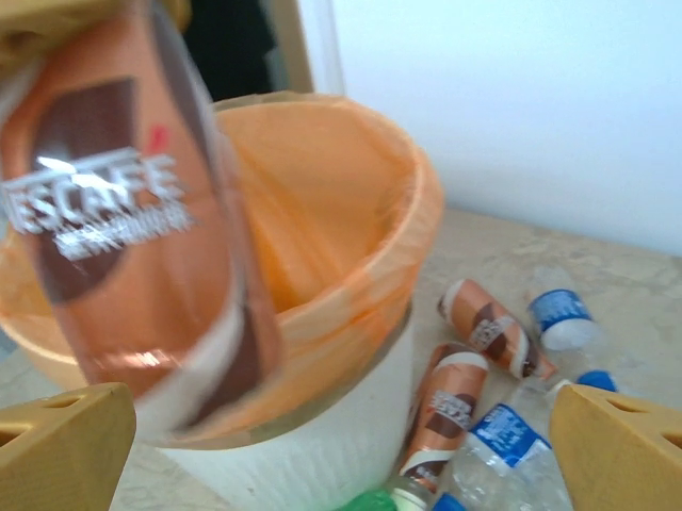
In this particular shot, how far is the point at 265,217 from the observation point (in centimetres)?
42.7

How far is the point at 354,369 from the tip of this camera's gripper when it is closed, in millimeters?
132

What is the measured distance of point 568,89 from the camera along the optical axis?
1.675 feet

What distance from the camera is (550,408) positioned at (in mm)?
403

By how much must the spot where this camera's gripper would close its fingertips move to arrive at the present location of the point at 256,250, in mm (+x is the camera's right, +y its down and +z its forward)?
(-24, -35, 26)

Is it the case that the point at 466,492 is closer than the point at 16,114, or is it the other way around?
the point at 16,114

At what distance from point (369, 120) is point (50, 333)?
0.23m

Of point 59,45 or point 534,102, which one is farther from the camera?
point 534,102

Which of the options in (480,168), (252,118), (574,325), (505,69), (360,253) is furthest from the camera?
(480,168)

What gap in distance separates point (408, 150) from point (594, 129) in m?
0.39

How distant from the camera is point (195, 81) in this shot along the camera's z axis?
0.11 metres

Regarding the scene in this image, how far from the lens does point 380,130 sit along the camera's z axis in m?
0.29

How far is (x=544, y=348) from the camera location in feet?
1.48

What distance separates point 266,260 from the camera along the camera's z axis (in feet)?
1.49

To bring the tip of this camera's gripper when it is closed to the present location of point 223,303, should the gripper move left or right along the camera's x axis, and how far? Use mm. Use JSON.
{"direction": "left", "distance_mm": 31}

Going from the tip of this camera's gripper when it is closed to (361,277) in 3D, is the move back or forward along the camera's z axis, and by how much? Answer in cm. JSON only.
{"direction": "forward", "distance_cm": 9.8}

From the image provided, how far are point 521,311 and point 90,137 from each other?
52.2 cm

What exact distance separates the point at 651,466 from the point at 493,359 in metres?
0.41

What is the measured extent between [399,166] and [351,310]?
0.13m

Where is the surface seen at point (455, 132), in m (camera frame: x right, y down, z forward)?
(0.177, -0.182, 0.634)

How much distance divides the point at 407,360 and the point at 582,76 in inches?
16.55

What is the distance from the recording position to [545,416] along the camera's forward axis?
0.40m

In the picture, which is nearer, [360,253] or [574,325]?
[360,253]

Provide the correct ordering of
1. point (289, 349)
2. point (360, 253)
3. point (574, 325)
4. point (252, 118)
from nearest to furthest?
point (289, 349)
point (252, 118)
point (360, 253)
point (574, 325)

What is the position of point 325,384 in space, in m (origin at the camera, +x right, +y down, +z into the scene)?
(-0.007, 0.067, 0.214)

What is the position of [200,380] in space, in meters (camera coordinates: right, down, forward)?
(-0.036, 0.033, 0.109)

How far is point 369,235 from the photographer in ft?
1.24
